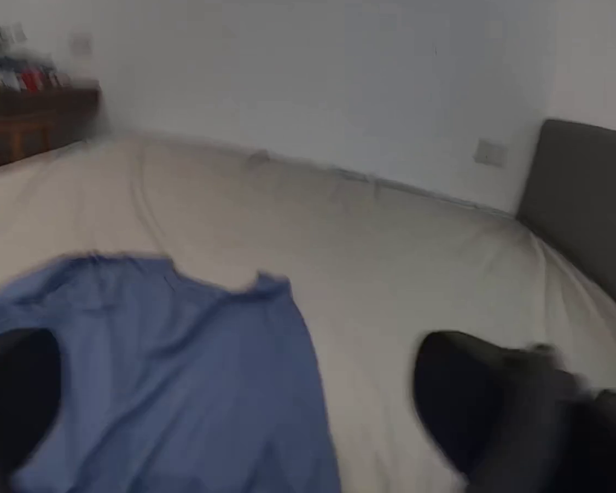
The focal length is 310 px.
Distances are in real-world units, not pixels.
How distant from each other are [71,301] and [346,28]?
134.8cm

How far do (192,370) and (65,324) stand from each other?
0.181 meters

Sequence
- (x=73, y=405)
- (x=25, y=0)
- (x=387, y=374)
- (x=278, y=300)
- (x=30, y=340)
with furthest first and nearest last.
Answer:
(x=25, y=0)
(x=278, y=300)
(x=387, y=374)
(x=73, y=405)
(x=30, y=340)

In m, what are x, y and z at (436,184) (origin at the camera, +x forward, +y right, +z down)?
(1.388, 0.614, -0.261)

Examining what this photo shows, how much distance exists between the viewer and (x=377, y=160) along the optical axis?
1.354m

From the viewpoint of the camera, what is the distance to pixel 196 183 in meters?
0.899

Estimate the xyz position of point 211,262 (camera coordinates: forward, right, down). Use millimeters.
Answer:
(567, -179, 33)

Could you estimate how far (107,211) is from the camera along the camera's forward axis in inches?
24.07

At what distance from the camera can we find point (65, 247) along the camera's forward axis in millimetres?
457

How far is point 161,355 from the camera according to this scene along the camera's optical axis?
1.148 ft

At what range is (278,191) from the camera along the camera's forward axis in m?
0.997

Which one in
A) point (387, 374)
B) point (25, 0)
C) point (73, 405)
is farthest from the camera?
point (25, 0)

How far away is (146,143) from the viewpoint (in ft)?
3.896

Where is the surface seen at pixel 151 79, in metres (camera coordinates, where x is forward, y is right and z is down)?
(1.213, -0.741, -0.797)

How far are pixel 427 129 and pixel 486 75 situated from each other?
0.393 meters

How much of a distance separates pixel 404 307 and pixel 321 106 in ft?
3.253

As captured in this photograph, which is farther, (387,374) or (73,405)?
(387,374)

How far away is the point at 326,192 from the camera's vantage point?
1.094m

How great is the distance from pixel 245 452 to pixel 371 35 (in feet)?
4.609

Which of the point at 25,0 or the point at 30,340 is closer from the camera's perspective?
the point at 30,340

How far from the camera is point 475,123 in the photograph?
124.5 centimetres

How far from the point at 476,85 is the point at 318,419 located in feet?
4.685

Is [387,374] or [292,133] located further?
[292,133]
